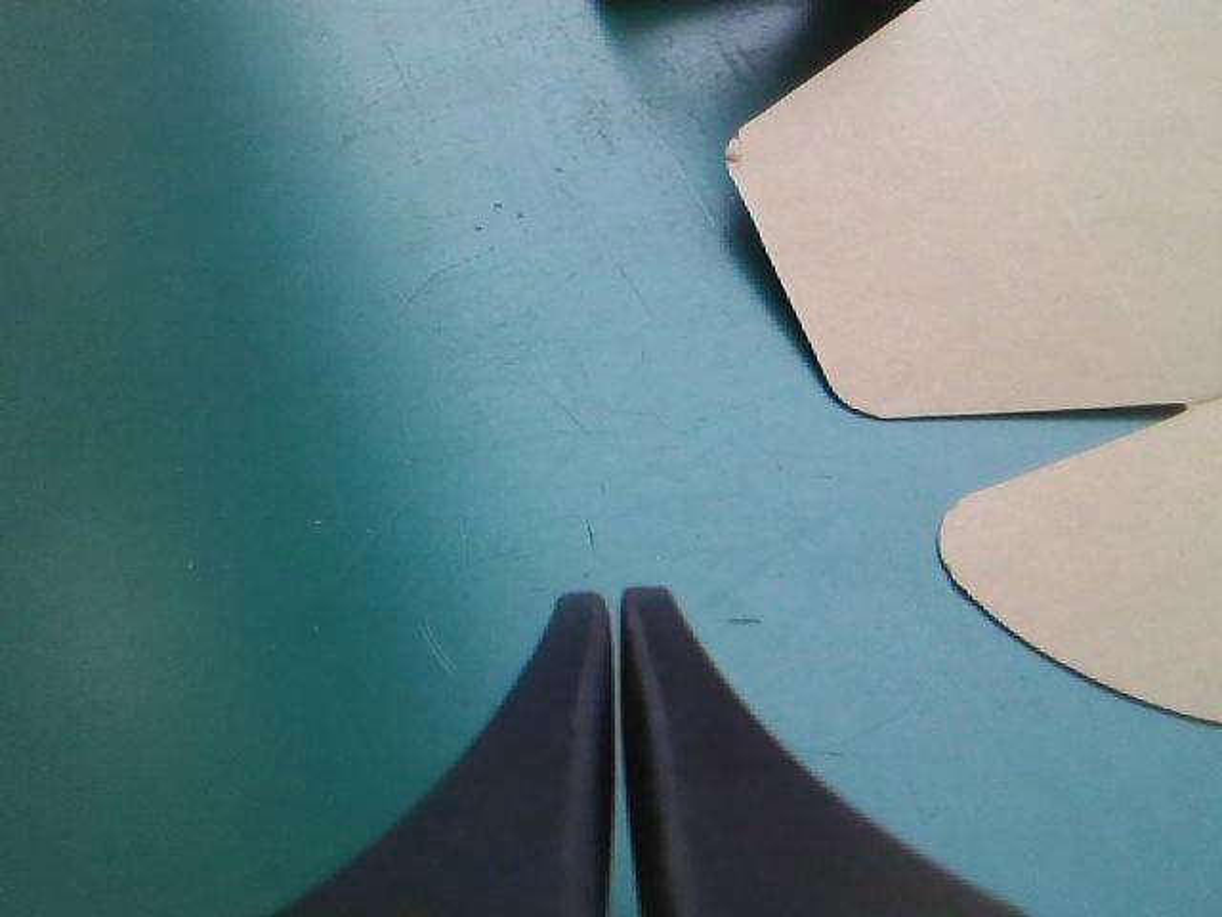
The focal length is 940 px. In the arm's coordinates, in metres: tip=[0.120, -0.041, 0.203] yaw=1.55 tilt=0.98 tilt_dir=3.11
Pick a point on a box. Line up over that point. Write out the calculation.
Box: at (993, 213)
Where the gripper would land: (614, 865)
Offset right in the picture ≈ 0.124 m
Offset up in the picture ≈ 0.176 m
Picture right, in the arm's axes = (cos(yaw), sin(yaw)) = (cos(1.55), sin(1.55)) = (0.021, 1.000)
Picture up, in the arm's axes = (-sin(yaw), cos(yaw)) = (-1.000, 0.021)
Move = offset right × picture right + offset up × picture up = 0.124 × (0.021, 1.000) + 0.176 × (-1.000, 0.021) = (-0.173, 0.128) m
Goal = tip + move = (0.120, -0.041) + (-0.173, 0.128) = (-0.053, 0.087) m
Length of the move = √((-0.173)² + 0.128²) = 0.215 m
Lined up already (within 0.02 m)? 0.215 ≥ 0.02, so no
